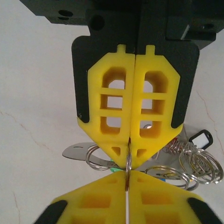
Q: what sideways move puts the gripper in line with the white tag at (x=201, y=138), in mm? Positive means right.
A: 100
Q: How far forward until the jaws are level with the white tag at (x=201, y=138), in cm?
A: 13.6
